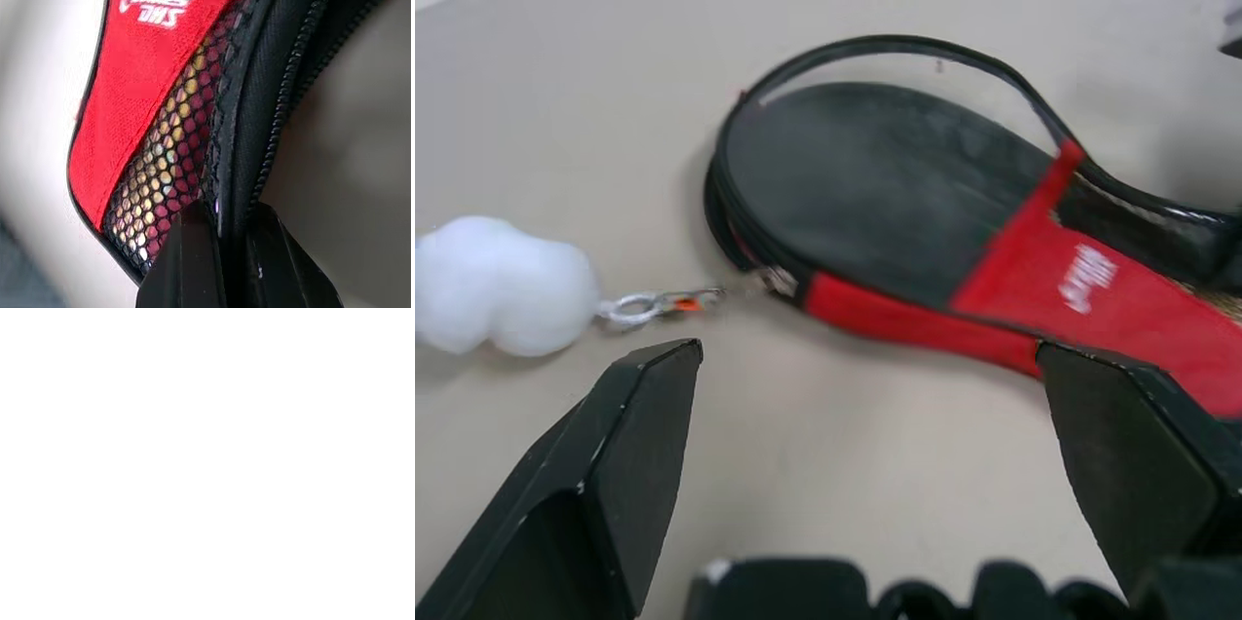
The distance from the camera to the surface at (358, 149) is 9.3cm.
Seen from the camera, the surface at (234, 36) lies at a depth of 8.3cm.
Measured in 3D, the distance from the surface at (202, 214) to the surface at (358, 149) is 4.1cm.
